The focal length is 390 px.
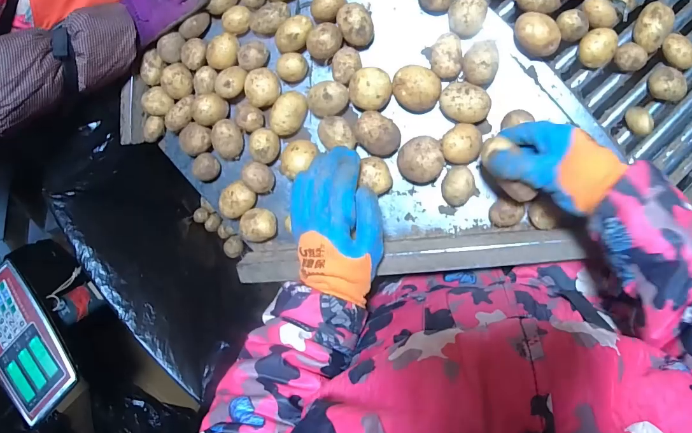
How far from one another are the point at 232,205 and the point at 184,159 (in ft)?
0.43

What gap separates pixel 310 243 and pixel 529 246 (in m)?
0.24

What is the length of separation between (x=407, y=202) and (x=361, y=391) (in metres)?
0.29

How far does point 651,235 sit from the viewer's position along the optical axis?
240mm

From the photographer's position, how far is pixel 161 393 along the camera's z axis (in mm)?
1112

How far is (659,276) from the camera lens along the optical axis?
0.767ft

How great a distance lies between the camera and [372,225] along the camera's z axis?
392mm

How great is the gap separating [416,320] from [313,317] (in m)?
0.10

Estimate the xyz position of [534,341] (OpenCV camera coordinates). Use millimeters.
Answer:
(100, 69, 188)

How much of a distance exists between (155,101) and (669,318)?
638mm

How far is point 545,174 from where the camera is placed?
32.1cm

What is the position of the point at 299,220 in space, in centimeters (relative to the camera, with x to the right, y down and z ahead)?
(-5.1, 0.4, 42.7)

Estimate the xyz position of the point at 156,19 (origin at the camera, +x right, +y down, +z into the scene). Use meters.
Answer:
(-0.262, -0.253, 0.425)

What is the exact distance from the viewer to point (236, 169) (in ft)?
1.78

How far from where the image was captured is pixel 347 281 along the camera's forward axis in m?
0.40

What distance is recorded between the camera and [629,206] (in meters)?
0.26

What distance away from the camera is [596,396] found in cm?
14.8

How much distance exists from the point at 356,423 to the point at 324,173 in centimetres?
28.6
